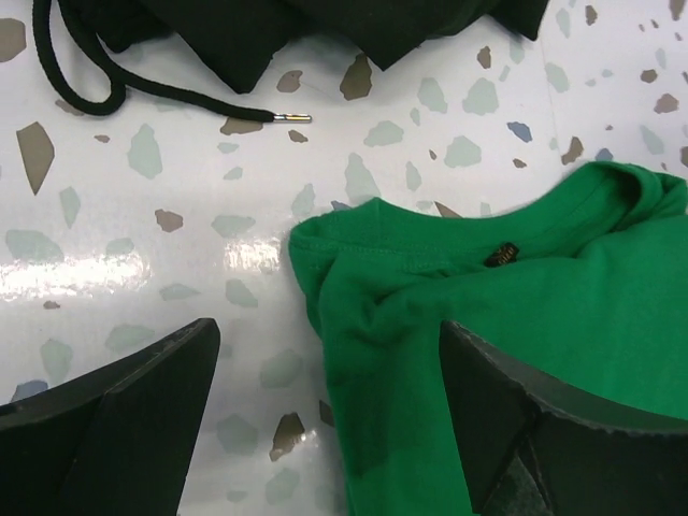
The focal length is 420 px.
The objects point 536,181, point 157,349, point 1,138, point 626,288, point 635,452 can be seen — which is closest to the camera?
point 635,452

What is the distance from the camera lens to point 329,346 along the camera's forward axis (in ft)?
0.56

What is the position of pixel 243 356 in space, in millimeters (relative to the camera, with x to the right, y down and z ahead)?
(-44, 39, 172)

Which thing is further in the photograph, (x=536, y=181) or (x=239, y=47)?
(x=536, y=181)

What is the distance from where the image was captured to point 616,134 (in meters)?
0.24

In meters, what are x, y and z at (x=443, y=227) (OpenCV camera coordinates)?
(0.044, -0.016, 0.198)

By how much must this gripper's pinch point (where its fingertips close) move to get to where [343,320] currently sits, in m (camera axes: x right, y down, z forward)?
(0.005, 0.000, 0.022)

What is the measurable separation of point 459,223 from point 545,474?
0.14 m

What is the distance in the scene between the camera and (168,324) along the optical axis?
0.17 meters

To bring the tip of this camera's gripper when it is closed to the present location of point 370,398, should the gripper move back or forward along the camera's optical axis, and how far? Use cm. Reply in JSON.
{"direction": "forward", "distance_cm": 2.3}

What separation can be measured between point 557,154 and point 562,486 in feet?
0.66

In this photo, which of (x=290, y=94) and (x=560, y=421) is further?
(x=290, y=94)

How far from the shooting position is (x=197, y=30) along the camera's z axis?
14.6 centimetres

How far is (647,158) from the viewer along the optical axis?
24.5cm

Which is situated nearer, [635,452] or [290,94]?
[635,452]

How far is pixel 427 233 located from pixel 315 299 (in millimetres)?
61

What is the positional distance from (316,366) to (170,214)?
8.7cm

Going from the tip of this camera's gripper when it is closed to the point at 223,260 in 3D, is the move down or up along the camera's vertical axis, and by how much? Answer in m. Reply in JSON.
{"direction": "up", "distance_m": 0.025}

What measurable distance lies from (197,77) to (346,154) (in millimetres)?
71

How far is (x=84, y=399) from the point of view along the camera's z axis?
0.08m

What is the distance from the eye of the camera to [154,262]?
0.542 ft

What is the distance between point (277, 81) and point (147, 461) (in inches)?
6.14

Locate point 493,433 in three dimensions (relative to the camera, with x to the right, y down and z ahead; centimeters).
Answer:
(3.3, 4.0, 9.6)

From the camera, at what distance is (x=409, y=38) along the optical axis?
0.16 m

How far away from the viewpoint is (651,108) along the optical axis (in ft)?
0.82

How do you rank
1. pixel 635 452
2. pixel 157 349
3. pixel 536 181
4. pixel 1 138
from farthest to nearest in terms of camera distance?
pixel 536 181, pixel 1 138, pixel 157 349, pixel 635 452

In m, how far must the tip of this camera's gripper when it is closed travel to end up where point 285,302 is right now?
0.04
